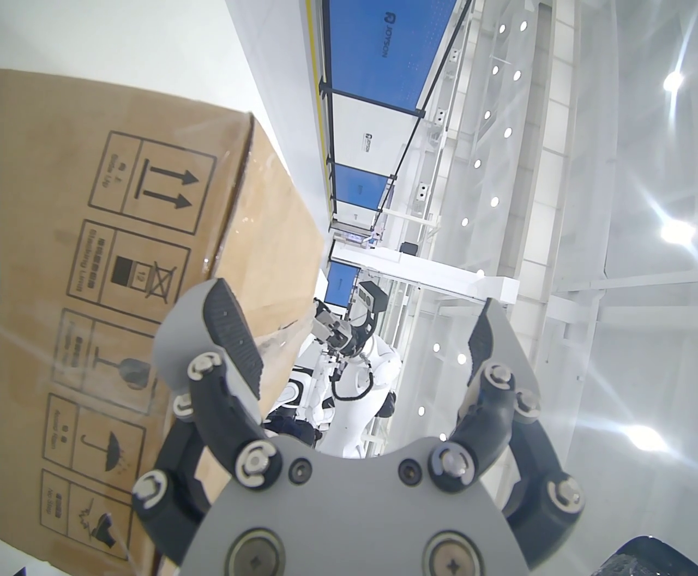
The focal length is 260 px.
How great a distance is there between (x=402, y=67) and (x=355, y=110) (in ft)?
2.574

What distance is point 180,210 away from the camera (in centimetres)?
10.5

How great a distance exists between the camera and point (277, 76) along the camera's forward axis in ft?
5.712

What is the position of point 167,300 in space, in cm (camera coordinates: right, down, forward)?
(-7.9, 0.5, 10.6)

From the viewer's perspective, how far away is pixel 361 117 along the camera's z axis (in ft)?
9.851

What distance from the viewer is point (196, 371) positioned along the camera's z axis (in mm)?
67

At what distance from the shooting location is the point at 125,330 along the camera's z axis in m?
0.105

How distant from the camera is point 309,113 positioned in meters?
2.638

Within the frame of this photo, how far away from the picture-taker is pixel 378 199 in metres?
5.082

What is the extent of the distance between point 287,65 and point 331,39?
684 mm

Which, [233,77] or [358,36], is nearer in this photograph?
[233,77]

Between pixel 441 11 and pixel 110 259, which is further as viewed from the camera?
pixel 441 11

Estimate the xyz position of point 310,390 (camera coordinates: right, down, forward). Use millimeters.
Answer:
(-341, 777, 1970)

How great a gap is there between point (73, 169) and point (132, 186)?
0.096 ft

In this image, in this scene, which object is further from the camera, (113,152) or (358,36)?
(358,36)

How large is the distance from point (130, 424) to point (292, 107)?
8.650 ft

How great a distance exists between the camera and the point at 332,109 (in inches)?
117.37
